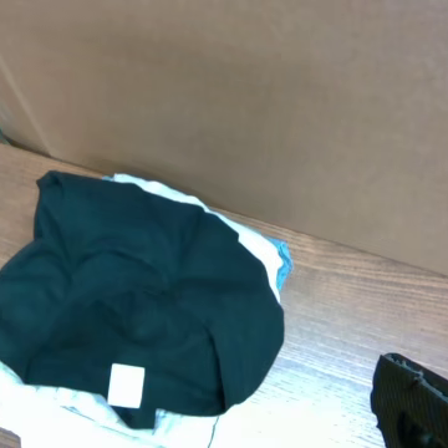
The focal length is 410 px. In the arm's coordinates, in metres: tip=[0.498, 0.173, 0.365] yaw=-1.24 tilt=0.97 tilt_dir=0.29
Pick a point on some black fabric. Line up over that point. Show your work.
Black fabric: pixel (133, 288)
Going straight down, the gripper lands at: (161, 427)
Gap right in the picture ≈ -0.031 m
Gap up in the picture ≈ 0.115 m
Picture right, in the arm's axes = (cos(yaw), sin(yaw)) = (cos(-1.24), sin(-1.24)) = (0.325, -0.946)
Picture up, in the arm's axes = (-sin(yaw), cos(yaw)) = (0.946, 0.325)
Move = gap right × picture right + gap up × picture up = -0.031 × (0.325, -0.946) + 0.115 × (0.946, 0.325) = (0.099, 0.067) m
New position = tip + move = (0.498, 0.173) + (0.099, 0.067) = (0.597, 0.240) m
Length of the move = √(0.099² + 0.067²) = 0.120 m
Lined up already (within 0.02 m)? 0.120 ≥ 0.02, so no
